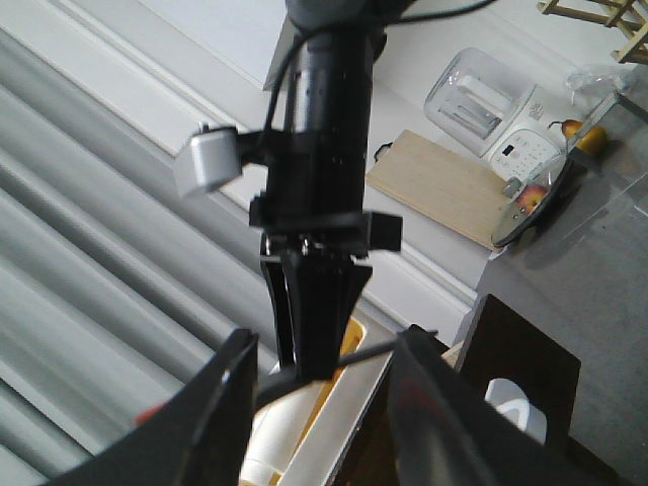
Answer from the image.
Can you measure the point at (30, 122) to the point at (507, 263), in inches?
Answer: About 40.4 inches, straight-line.
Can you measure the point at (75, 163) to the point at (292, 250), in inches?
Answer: About 35.0 inches, straight-line.
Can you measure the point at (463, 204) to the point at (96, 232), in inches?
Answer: About 30.3 inches, straight-line.
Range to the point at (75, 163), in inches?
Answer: Close to 39.8 inches.
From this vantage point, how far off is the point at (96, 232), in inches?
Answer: 37.5 inches or so.
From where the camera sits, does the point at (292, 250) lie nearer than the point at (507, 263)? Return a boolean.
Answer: True
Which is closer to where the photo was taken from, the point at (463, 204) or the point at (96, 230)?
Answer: The point at (96, 230), by the look of it.
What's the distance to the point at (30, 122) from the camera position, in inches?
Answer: It's roughly 40.1 inches from the lens.
